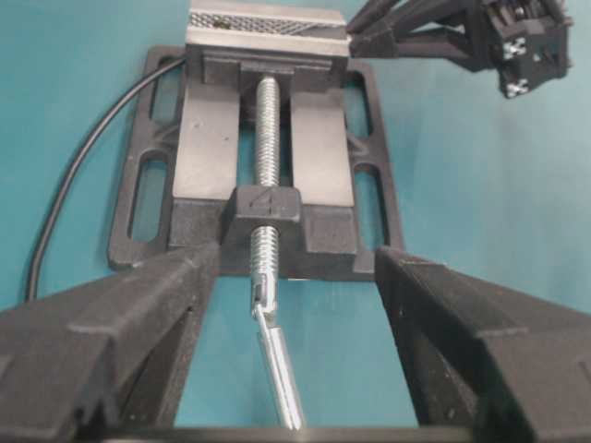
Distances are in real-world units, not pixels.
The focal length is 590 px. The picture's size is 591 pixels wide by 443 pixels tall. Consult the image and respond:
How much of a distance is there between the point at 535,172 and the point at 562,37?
110 millimetres

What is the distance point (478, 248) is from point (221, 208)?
157 millimetres

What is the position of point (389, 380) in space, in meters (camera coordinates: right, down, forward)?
(0.051, 0.081, 0.294)

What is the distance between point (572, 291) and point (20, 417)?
337 mm

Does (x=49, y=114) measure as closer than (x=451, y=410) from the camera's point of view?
No

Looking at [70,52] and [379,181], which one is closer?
[379,181]

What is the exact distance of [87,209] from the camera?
1.103 ft

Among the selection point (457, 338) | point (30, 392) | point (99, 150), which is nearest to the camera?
point (30, 392)

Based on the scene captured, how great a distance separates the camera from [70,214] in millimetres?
332

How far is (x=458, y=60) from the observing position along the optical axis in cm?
36.4

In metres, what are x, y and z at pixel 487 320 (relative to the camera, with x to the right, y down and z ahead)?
(0.029, 0.015, 0.086)

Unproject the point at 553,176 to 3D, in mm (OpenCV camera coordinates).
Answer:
(182, -29, 401)

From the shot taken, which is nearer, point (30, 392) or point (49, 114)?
point (30, 392)

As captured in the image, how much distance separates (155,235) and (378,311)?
0.130 m

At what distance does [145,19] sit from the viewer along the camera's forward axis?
46.4 cm

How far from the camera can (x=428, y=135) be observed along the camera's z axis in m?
0.414

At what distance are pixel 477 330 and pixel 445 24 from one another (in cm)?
32.0

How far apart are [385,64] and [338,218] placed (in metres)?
0.193

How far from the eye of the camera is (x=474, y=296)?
3.82 inches

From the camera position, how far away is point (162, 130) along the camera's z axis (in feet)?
1.205

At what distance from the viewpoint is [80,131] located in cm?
37.5

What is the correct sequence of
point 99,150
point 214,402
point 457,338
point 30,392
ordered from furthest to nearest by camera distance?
point 99,150 > point 214,402 > point 457,338 > point 30,392

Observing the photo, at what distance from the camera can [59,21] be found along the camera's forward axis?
450mm
